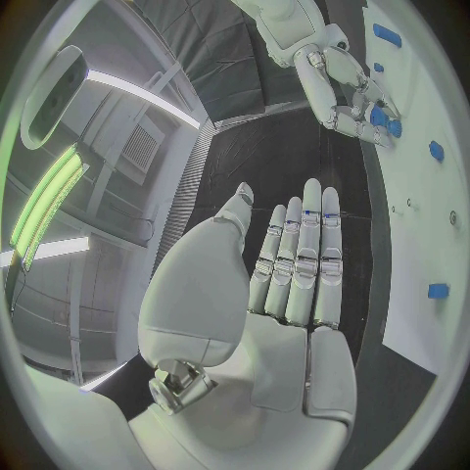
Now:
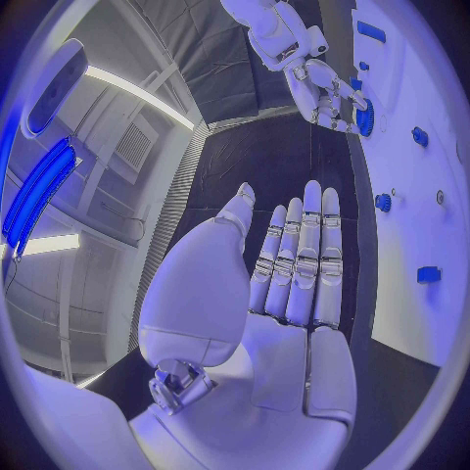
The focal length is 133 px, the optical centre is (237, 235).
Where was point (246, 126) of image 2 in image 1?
[253, 124]
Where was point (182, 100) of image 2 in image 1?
[187, 99]
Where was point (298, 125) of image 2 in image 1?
[306, 121]
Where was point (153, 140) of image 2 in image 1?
[159, 141]
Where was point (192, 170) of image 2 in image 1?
[199, 170]
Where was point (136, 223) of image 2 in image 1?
[145, 224]
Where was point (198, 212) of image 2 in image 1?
[206, 212]
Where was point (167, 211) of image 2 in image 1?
[176, 211]
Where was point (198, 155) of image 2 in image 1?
[205, 154]
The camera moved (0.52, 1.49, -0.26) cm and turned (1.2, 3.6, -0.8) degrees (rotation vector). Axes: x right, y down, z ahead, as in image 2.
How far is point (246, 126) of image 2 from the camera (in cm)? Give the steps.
Match in image 1: (253, 124)
Lens distortion: too large to triangulate
Depth by eye ~ 109.0 cm
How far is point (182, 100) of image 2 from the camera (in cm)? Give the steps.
Match in image 1: (187, 99)
Lens distortion: too large to triangulate
Depth by eye ~ 180.0 cm
